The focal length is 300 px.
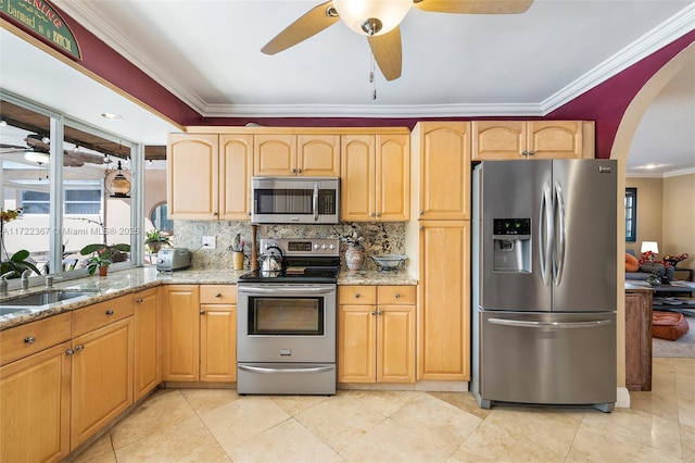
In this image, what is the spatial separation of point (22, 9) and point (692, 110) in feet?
18.4

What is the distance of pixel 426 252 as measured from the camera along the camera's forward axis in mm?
2410

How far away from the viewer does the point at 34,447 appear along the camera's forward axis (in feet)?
4.73

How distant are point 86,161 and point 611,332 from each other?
4.41 m

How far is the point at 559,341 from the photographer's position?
2129 millimetres

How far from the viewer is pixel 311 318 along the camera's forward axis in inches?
94.1

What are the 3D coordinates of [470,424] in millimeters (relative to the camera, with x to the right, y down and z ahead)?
(851, 1331, 2045)

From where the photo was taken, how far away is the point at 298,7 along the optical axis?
5.69ft

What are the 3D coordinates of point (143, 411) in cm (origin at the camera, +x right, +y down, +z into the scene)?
(-147, 130, 214)

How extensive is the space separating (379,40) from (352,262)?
1.83 meters

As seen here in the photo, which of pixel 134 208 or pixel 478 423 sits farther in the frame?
pixel 134 208

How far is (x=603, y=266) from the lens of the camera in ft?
6.95

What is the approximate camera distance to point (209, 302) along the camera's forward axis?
240 centimetres

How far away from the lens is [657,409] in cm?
223

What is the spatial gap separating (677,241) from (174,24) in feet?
32.0

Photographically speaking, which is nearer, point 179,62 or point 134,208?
point 179,62

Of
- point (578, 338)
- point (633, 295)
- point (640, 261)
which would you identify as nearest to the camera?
point (578, 338)

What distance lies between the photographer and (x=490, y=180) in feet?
7.18

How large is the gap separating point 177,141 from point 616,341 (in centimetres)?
394

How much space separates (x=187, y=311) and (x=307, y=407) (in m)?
1.22

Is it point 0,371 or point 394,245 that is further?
point 394,245

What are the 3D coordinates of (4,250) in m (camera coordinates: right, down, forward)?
(-2.26, 0.13, 1.95)

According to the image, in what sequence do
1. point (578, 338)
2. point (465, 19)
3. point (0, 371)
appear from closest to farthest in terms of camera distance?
point (0, 371), point (465, 19), point (578, 338)
